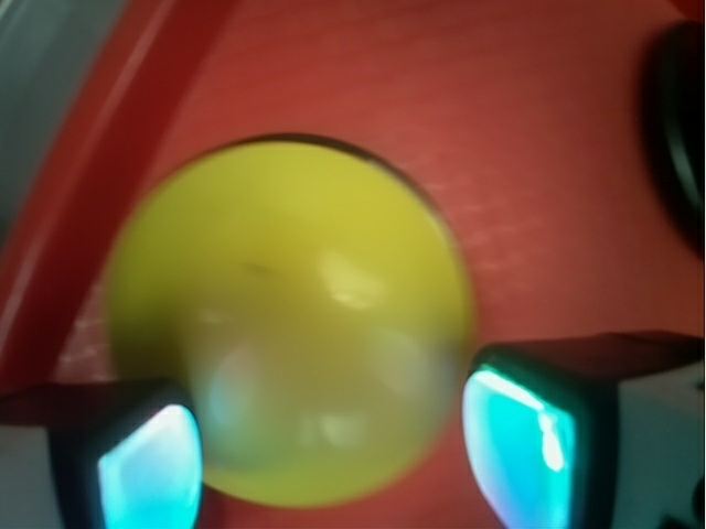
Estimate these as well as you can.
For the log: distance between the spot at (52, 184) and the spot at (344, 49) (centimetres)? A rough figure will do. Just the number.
8

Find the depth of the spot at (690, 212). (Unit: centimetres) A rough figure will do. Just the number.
9

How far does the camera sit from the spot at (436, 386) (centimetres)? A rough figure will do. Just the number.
7

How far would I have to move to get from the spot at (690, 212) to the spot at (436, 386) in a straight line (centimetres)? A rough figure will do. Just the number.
9

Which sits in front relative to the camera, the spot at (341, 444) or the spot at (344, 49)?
spot at (341, 444)

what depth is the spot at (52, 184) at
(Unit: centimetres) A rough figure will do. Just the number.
8

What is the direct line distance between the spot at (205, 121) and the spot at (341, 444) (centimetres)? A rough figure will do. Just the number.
9

